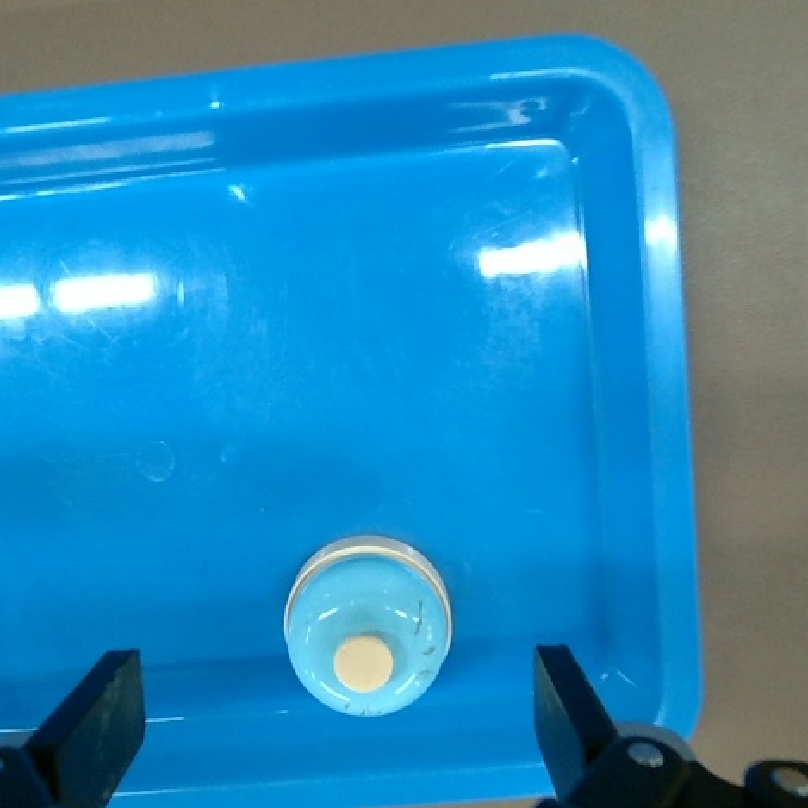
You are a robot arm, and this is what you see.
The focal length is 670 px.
I'm wondering whether the light blue bell near (362, 626) is less wide than 9 centimetres.
Yes
Range to the light blue bell near (362, 626) in cm? Spell it out.
Twenty-three centimetres
